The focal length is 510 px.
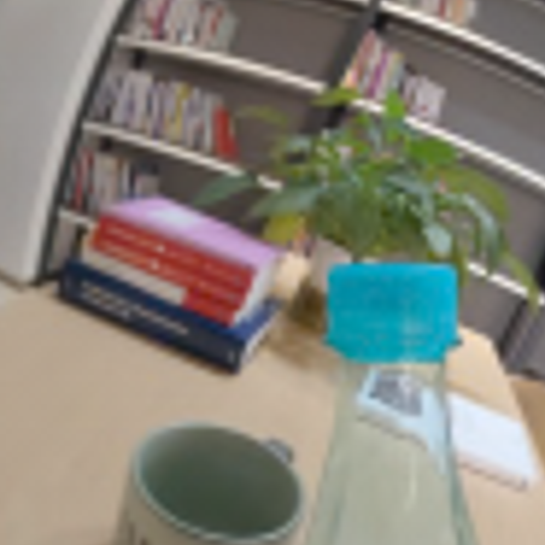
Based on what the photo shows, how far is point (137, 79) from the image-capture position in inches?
85.44

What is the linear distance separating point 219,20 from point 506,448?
2.099 meters

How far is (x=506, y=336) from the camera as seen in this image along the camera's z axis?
2076mm

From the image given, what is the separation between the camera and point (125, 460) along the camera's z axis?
0.367 m

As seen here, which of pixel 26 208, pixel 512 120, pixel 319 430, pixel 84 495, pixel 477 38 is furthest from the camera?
pixel 26 208

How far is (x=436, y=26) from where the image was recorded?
1.734 meters

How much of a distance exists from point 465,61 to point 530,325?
3.847 ft

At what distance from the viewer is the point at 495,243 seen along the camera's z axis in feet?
2.176

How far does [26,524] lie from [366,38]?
1984 mm

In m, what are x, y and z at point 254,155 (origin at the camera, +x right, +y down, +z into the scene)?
(-0.093, -0.527, 2.260)

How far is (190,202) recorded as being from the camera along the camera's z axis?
7.844 feet

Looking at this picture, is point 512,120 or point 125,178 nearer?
point 512,120

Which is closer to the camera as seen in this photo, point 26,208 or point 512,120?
point 512,120

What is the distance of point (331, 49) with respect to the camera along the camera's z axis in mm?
2117

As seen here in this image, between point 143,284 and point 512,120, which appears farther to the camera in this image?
point 512,120

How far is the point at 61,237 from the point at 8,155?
53.5 cm

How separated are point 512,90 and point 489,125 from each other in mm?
197

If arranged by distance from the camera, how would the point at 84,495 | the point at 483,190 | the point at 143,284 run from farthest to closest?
the point at 483,190
the point at 143,284
the point at 84,495

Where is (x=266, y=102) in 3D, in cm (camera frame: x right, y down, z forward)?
(-5.4, -76.6, 222.0)

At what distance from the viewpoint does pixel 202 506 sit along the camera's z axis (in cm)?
29.6

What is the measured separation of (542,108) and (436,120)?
47.9 cm

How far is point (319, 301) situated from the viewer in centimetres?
78.0

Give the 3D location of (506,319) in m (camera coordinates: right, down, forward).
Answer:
(1.020, 0.182, 2.078)
